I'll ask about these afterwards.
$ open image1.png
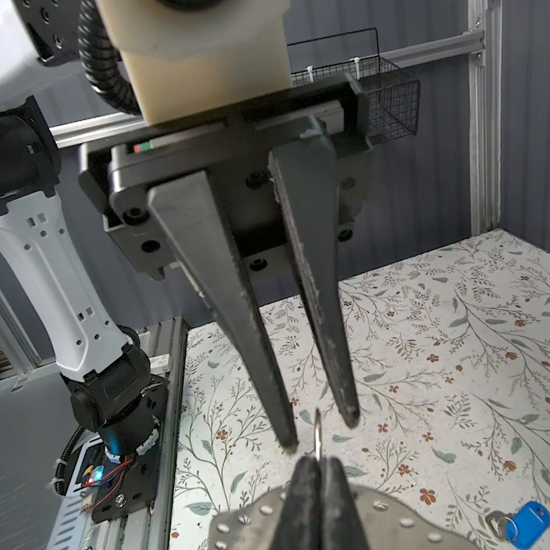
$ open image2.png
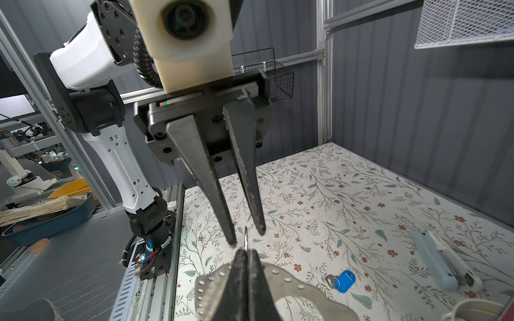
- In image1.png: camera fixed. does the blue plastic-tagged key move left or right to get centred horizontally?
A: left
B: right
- A
